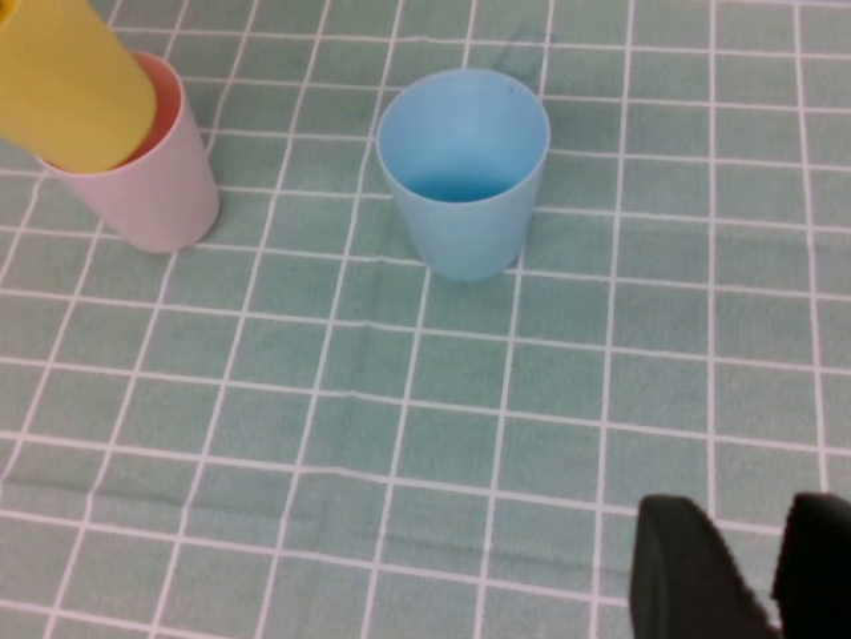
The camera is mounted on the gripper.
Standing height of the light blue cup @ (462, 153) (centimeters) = 8.7
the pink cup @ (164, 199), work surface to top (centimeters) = 8.7
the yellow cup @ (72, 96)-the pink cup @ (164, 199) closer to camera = yellow cup
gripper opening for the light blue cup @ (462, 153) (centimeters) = 7.4
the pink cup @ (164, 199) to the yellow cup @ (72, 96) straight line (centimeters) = 8.1
